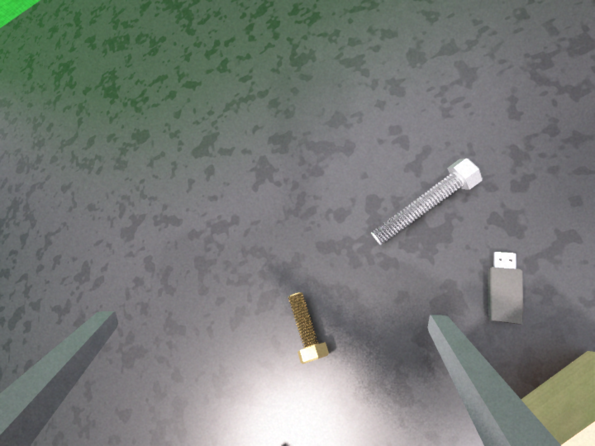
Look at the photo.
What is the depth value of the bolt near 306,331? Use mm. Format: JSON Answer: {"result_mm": 157}
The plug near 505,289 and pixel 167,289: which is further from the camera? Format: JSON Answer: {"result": "pixel 167,289"}
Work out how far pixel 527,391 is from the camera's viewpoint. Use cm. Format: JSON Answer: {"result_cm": 13.0}
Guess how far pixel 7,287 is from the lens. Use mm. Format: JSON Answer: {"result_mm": 248}
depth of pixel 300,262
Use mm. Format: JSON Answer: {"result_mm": 177}
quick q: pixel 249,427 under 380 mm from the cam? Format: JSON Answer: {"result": true}
